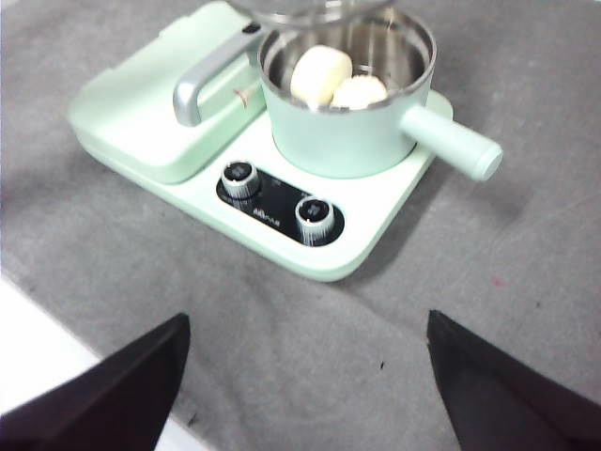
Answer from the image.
Depth aside, aligning with the smooth loaf @ (319, 76) needs a move of 0.4 in to the right and 2.3 in up.
